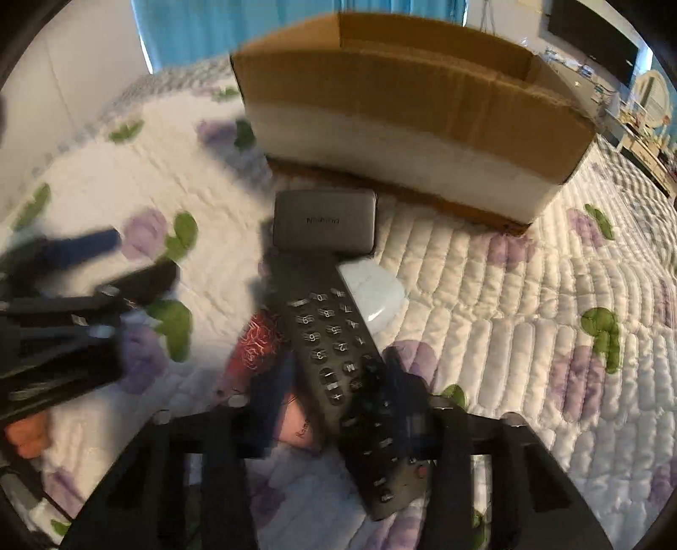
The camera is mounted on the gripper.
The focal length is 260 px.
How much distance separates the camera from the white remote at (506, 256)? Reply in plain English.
I can't answer that: there isn't a white remote in the photo.
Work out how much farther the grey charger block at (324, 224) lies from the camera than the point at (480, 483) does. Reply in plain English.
Close to 2.5 in.
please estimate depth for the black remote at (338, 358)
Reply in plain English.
4.8 in, roughly.
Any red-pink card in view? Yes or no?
Yes.
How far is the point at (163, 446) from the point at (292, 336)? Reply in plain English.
3.2 in or so.
